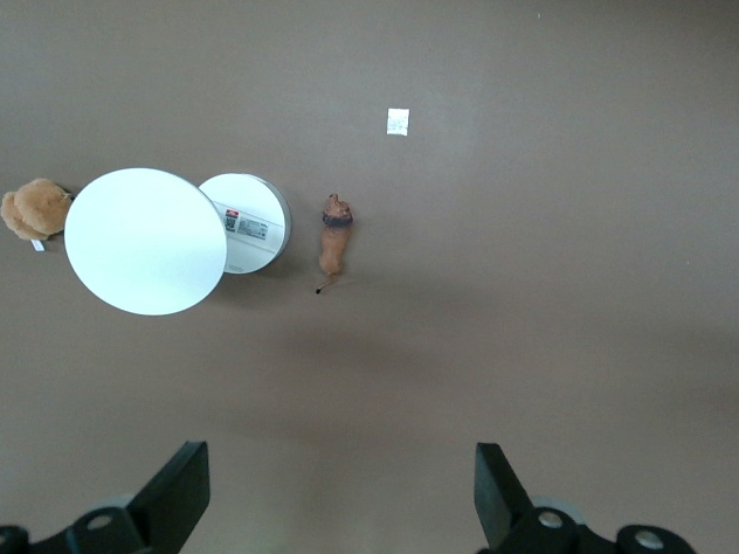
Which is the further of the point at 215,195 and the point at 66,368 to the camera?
the point at 66,368

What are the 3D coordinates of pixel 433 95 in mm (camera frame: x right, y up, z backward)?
(74, 210, -525)

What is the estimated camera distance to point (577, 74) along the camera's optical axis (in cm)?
51.7

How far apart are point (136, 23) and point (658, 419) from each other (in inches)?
32.23

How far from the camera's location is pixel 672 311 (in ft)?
1.879

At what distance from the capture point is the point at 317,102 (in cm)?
52.9

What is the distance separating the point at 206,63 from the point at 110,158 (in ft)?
0.536

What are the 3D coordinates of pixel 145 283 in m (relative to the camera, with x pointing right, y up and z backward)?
(-0.177, -0.005, -0.358)

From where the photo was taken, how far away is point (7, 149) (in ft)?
1.793

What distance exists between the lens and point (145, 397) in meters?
0.611

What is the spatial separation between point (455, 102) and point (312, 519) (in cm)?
59.4

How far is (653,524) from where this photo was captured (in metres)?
0.637

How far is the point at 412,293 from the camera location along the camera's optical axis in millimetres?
575

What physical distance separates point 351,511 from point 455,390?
235 millimetres

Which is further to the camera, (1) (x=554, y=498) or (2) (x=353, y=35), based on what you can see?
(1) (x=554, y=498)

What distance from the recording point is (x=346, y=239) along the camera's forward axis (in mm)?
546

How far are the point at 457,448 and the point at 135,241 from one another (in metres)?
0.482

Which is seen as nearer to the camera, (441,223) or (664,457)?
(441,223)

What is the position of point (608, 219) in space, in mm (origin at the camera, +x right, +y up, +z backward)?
(293, 71, -551)

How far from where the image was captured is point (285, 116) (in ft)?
1.749

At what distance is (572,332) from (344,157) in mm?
365
